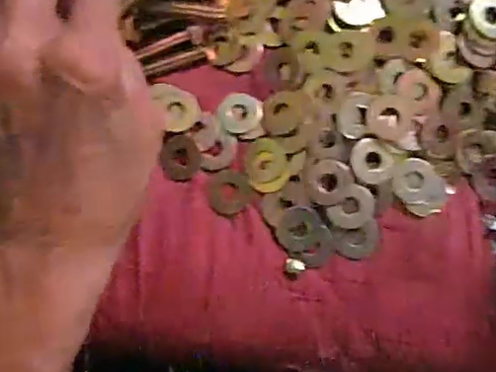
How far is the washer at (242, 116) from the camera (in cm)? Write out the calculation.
Edge pixels: (216, 115), (263, 115)
Physical size ~ 2.6 cm
Apparent size = 263 - 216 = 47 px
Focal length ~ 560 px
Distance from the camera = focal length * physical size / apparent size = 560 * 2.6 / 47 = 31.0 cm
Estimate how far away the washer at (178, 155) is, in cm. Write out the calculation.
Edge pixels: (181, 133), (181, 182)
Physical size ~ 2.7 cm
Apparent size = 182 - 133 = 49 px
Distance from the camera = focal length * physical size / apparent size = 560 * 2.7 / 49 = 30.9 cm
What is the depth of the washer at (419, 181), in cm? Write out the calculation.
Edge pixels: (392, 185), (446, 185)
Physical size ~ 3.0 cm
Apparent size = 446 - 392 = 54 px
Distance from the camera = focal length * physical size / apparent size = 560 * 3.0 / 54 = 31.1 cm
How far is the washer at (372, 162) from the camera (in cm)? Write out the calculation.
Edge pixels: (372, 138), (372, 186)
Physical size ~ 2.6 cm
Apparent size = 186 - 138 = 48 px
Distance from the camera = focal length * physical size / apparent size = 560 * 2.6 / 48 = 30.3 cm
